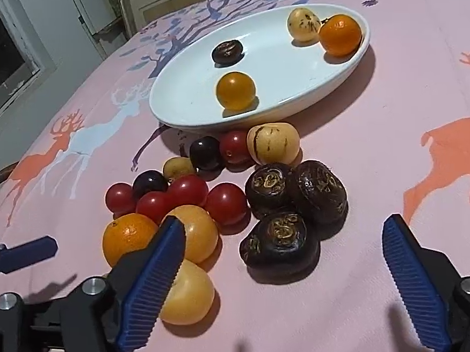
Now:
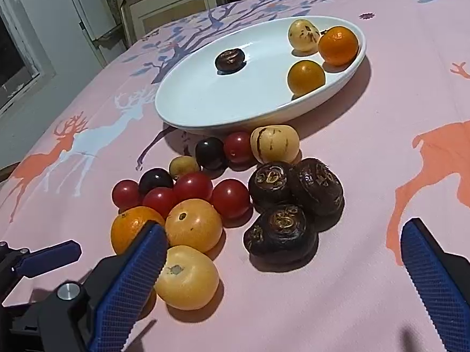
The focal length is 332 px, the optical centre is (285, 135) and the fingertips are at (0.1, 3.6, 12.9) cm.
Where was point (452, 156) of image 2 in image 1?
[464, 156]
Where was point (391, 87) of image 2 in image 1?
[397, 79]
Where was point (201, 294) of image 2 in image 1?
[194, 310]
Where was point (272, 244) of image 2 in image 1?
[270, 256]
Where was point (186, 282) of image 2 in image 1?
[178, 297]
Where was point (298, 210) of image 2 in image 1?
[298, 218]
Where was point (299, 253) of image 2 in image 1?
[300, 265]
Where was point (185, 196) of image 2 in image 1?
[178, 201]
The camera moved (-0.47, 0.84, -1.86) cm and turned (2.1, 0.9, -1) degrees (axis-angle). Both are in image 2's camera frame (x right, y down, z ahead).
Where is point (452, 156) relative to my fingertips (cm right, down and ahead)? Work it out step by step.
Same point in image 1: (464, 156)
Lens distortion: large, but it has little effect on this depth
Corrected for the turn = (464, 156) rotated by (-2.1, -0.9, 1) degrees = (457, 171)
Shift in y = 171 - 156 = 15 px
Pixels from centre = 171 - 135 = 36 px
Depth = (focal length × move down - pixels from centre × move ahead) / shift = (332 × 0.84 - 36 × (-1.86)) / 15 = (278.88 - (-66.96)) / 15 = 345.84 / 15 = 23.1 cm
Right of the camera ≈ 12.8 cm
Down from the camera ≈ 1.7 cm
From the fingertips = (right, down, depth) - fingertips = (12.8, 1.7, 23.1) - (0.1, 3.6, 12.9) = (12.7, -1.9, 10.2) cm
If I closed now, would that point be between the fingertips? no
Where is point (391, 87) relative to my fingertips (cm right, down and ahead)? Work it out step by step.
Same point in image 1: (397, 79)
Lens distortion: small
Corrected for the turn = (397, 79) rotated by (-2.1, -0.9, 1) degrees = (391, 94)
Shift in y = 94 - 87 = 7 px, too small to triangulate
Depth ≈ 32.2 cm
Right of the camera ≈ 10.7 cm
Down from the camera ≈ -4.8 cm
From the fingertips = (right, down, depth) - fingertips = (10.7, -4.8, 32.2) - (0.1, 3.6, 12.9) = (10.6, -8.4, 19.3) cm
If I closed now, would that point be between the fingertips? no
